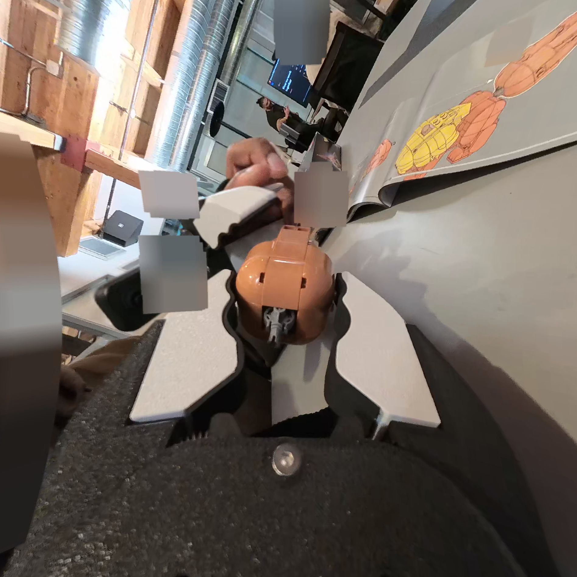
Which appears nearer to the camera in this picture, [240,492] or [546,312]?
[240,492]

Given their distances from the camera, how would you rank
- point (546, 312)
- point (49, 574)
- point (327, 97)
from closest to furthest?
point (49, 574) → point (546, 312) → point (327, 97)

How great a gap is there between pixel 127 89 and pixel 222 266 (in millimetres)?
5129

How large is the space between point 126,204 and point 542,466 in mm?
5166

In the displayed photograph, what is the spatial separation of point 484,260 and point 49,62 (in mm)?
3809

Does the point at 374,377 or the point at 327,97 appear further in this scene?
the point at 327,97

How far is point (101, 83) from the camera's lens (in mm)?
2506

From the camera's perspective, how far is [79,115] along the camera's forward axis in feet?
8.347

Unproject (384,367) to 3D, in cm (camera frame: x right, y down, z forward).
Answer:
(2.9, 2.4, 7.5)

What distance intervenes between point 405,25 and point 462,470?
81.0cm

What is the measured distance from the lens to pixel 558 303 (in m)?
0.107

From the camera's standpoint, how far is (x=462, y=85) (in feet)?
0.668

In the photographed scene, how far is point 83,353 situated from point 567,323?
2.789 meters

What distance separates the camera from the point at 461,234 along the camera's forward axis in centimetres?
17.0

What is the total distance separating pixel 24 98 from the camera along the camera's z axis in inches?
95.37

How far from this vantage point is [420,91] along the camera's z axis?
0.328 meters

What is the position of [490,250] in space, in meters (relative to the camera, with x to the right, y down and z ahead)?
(0.119, -0.022, 0.145)

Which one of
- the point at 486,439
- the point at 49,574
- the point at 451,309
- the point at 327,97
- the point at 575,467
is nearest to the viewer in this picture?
the point at 49,574

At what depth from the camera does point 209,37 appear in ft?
13.678

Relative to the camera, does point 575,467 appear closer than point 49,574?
No

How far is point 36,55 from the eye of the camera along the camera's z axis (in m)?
2.316

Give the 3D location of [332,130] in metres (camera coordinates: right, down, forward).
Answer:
(0.632, -2.267, 3.534)

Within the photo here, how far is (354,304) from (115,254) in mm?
4451
